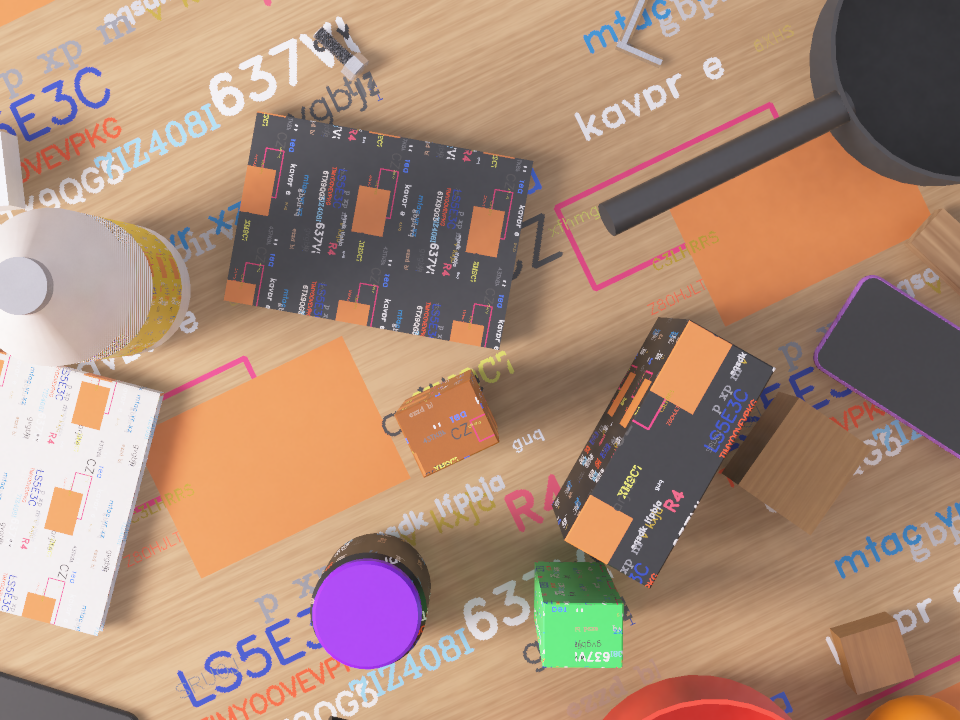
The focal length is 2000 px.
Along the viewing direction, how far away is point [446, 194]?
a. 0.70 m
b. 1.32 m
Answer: b.
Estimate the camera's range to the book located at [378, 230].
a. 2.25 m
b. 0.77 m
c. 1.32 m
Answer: c.
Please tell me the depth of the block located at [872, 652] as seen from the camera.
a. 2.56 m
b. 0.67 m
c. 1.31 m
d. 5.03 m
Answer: c.
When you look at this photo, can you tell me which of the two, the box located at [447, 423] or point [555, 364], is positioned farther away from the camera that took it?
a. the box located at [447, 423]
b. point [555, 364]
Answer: b.
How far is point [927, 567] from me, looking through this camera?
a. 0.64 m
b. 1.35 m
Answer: b.
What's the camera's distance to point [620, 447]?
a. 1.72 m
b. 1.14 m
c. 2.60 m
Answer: b.
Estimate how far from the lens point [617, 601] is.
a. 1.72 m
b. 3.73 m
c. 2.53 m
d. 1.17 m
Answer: d.
